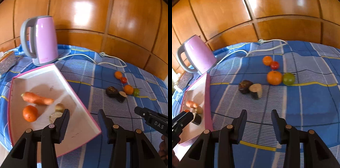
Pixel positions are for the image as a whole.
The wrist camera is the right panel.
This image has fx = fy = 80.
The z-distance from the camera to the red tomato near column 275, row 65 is 23.8 cm.
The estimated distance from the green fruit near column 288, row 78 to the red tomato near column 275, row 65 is 7.6 cm.
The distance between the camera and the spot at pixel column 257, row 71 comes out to 26.2 cm.
